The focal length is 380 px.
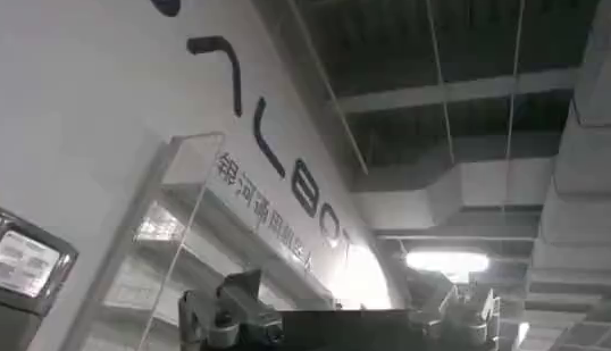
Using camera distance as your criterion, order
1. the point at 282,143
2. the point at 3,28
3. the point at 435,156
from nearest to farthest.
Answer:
1. the point at 3,28
2. the point at 282,143
3. the point at 435,156

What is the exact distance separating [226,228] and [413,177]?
3120 millimetres

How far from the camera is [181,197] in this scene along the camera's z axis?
2023mm

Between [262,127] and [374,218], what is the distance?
2.942m

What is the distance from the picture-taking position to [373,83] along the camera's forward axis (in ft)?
13.547

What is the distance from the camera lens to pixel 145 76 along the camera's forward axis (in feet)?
6.793

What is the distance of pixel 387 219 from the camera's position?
5445mm

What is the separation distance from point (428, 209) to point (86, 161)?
4.166 m

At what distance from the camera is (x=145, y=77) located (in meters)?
2.070

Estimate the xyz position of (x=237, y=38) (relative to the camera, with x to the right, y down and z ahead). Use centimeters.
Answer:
(-50.1, -101.9, 284.6)

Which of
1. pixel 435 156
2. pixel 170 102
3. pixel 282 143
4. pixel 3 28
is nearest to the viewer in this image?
pixel 3 28

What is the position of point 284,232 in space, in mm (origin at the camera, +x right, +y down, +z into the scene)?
(-186, 509, 3365)

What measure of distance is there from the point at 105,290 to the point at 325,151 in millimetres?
2921

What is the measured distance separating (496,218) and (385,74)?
9.630ft

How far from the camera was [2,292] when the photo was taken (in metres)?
0.634

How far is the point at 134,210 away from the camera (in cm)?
197.6

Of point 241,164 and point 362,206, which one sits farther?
point 362,206

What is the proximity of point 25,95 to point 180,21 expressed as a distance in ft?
3.446

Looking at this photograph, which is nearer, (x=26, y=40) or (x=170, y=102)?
(x=26, y=40)

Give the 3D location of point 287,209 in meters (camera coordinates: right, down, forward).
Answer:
(-0.159, 0.313, 3.449)

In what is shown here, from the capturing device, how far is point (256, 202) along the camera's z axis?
2.986 meters

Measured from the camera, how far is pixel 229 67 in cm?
274.7
